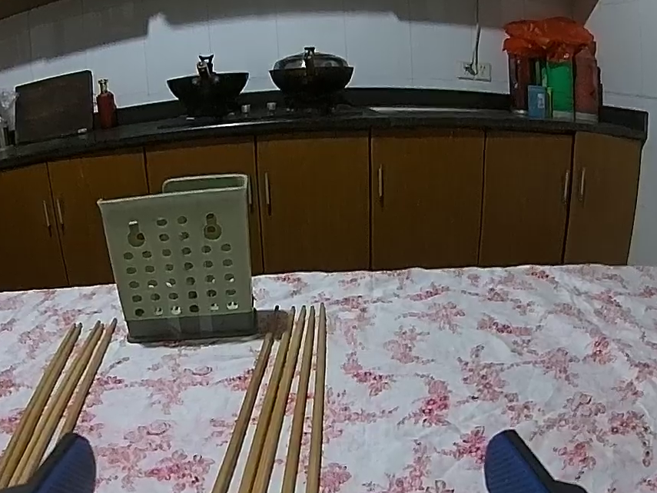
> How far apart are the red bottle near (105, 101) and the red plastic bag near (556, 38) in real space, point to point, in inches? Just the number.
80.4
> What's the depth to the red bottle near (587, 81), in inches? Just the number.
64.1
